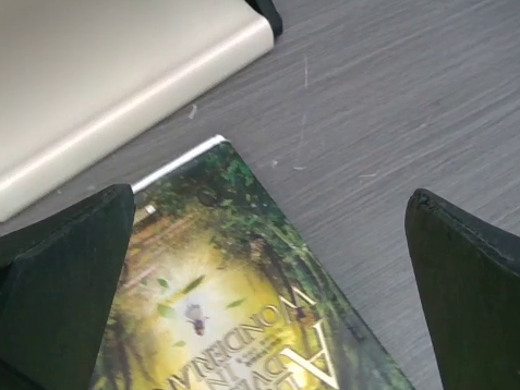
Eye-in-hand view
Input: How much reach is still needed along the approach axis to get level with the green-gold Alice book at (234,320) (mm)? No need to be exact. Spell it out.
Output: Thirteen millimetres
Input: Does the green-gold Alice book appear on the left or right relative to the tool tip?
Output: Left
